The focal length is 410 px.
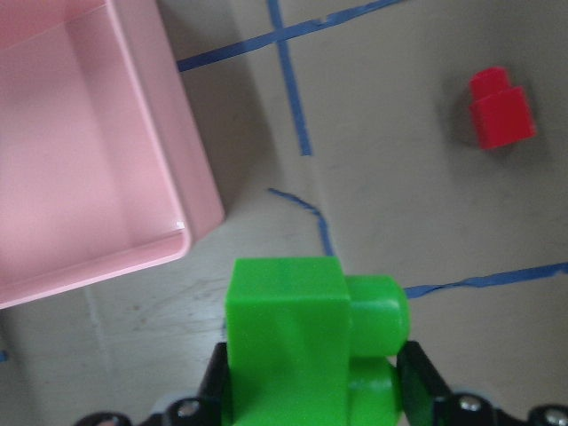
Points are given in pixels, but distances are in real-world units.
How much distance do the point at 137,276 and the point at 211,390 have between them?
311mm

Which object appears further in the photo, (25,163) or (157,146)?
(25,163)

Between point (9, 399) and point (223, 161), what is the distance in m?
0.37

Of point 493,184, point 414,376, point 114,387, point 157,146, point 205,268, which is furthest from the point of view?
point 114,387

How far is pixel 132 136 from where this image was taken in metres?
0.39

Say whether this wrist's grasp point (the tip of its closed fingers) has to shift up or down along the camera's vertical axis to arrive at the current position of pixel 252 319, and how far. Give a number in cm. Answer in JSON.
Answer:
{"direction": "up", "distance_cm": 2.4}

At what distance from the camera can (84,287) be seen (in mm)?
418

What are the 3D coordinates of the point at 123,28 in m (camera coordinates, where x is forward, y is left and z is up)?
(0.274, 0.108, 0.123)

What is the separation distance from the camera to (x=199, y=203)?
31.6 cm

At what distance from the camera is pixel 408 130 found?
0.34 meters

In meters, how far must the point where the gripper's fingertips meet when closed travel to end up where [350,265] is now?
0.21

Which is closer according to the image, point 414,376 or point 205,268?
point 414,376

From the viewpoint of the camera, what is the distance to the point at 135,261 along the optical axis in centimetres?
30.9

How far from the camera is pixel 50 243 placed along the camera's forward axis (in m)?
0.41

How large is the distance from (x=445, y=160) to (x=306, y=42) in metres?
0.15

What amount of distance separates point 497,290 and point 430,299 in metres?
0.05

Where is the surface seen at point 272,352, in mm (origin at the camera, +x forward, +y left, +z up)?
(130, 4, -44)

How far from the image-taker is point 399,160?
0.35 metres

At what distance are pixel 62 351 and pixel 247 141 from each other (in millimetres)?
297

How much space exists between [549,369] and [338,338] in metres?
0.31

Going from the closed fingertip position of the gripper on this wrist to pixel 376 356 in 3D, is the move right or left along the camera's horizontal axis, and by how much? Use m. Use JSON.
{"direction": "right", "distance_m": 0.020}

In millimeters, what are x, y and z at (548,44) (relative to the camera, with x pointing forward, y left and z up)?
(315, -202, 130)

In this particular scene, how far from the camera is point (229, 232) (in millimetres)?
382

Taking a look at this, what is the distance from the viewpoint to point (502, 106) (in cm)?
29.8

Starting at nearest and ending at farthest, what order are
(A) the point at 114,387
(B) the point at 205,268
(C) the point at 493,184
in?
(C) the point at 493,184 < (B) the point at 205,268 < (A) the point at 114,387

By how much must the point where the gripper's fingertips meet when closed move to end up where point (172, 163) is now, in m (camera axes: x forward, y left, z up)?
(0.127, 0.090, 0.092)

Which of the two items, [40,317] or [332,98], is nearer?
[332,98]
